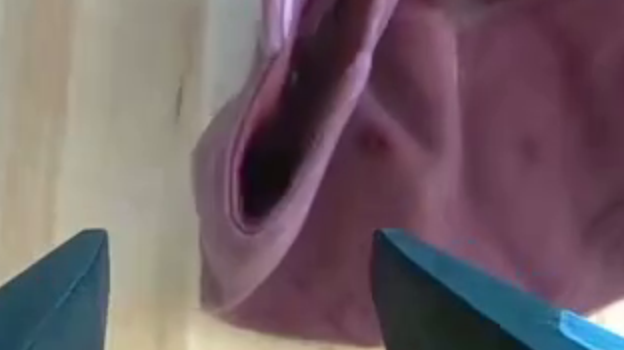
depth to pixel (x=203, y=33) (cm)	22.5
range pixel (x=411, y=309) to pixel (x=5, y=11) (cm)	18.3
measured depth of pixel (x=159, y=137) (cm)	21.5
